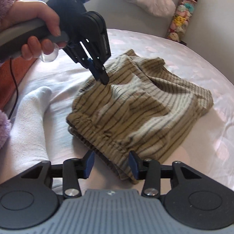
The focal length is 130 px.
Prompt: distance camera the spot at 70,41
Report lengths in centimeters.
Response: 18.2cm.

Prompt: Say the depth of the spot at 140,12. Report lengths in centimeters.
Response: About 136.6cm from the camera.

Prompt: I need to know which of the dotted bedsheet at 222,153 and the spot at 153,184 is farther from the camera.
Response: It's the dotted bedsheet at 222,153.

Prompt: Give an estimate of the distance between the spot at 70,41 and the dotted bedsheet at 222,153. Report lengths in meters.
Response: ~0.404m

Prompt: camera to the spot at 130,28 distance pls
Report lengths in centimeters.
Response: 152.5cm or so.

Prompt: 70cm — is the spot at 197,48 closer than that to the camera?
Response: no

